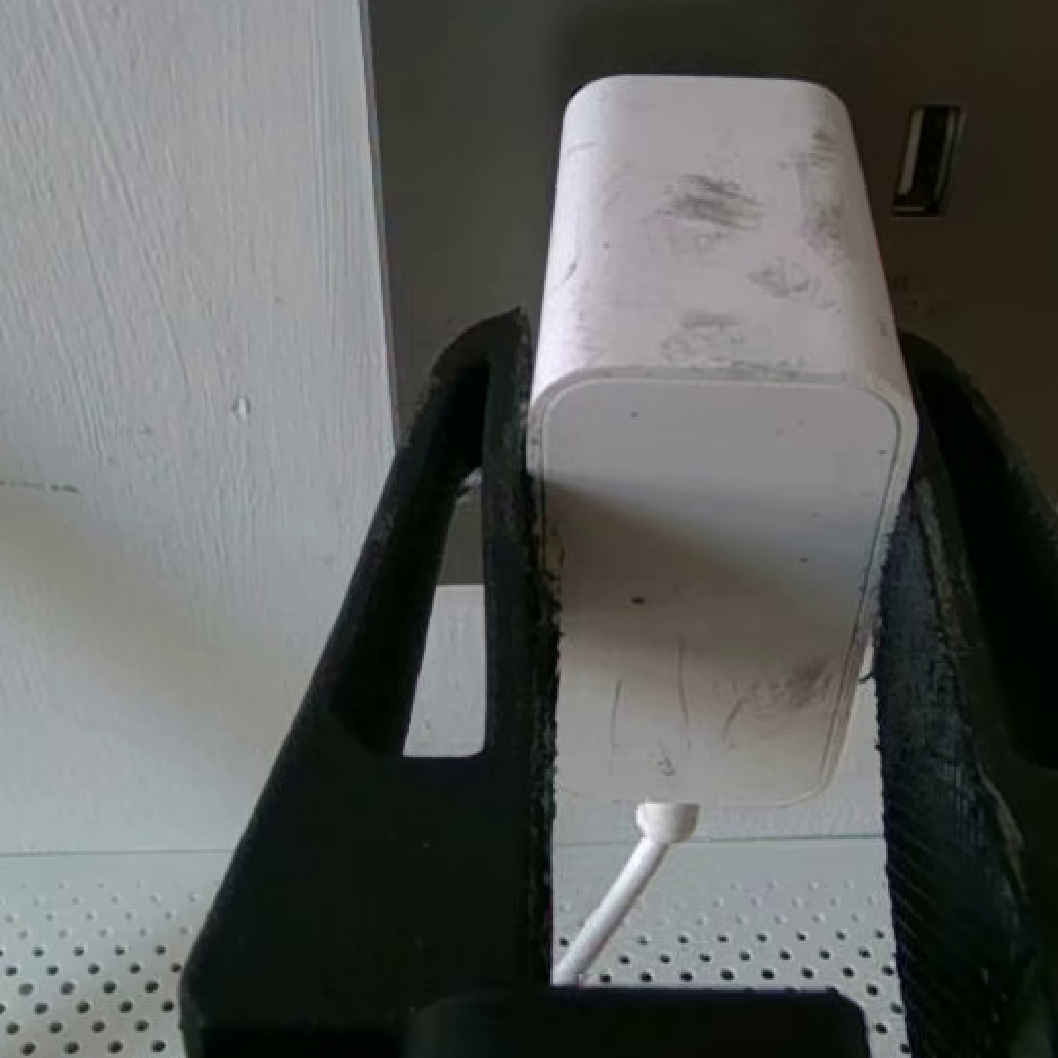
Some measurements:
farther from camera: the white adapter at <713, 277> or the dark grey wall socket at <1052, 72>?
dark grey wall socket
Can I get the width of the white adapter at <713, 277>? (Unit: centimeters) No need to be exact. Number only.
3
